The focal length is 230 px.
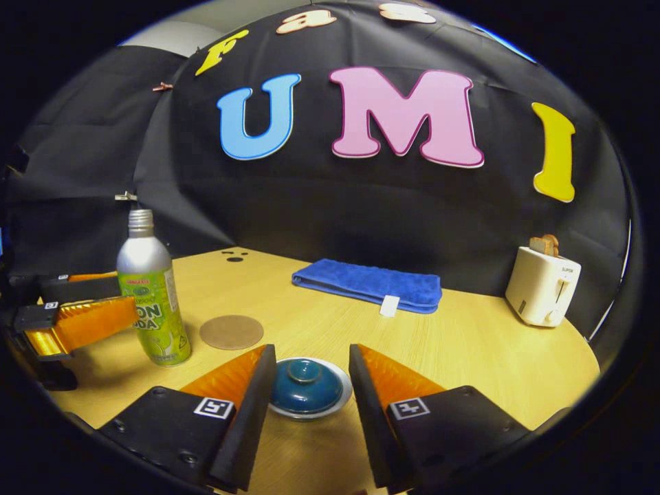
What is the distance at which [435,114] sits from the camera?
36.1 centimetres

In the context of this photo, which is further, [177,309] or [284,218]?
[284,218]

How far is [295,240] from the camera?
642 mm

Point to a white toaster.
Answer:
(542,287)

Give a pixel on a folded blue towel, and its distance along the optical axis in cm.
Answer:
(368, 283), 46.2 cm

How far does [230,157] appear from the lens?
63.2 centimetres

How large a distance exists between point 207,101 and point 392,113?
72.5 centimetres

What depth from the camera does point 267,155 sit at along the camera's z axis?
57.3 centimetres

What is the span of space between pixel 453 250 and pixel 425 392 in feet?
1.513

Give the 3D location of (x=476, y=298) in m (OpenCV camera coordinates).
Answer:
(0.350, 0.132, 0.430)

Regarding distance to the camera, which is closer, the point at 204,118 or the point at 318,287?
the point at 318,287

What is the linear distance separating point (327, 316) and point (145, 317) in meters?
0.274

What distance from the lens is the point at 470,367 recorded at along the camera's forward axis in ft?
0.660

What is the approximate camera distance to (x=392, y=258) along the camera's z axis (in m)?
0.537

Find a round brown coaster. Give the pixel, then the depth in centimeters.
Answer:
[231,331], 26.9 centimeters

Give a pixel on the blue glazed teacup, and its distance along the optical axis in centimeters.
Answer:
(309, 389), 12.0 centimeters

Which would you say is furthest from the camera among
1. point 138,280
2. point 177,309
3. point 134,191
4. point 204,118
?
point 134,191

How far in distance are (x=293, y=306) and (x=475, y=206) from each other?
0.445m

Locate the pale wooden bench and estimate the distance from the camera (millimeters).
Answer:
(477, 350), 234 millimeters

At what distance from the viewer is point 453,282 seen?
483mm

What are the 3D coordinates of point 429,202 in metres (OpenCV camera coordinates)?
(0.223, -0.114, 0.450)

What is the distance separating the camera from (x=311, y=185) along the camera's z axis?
557 mm
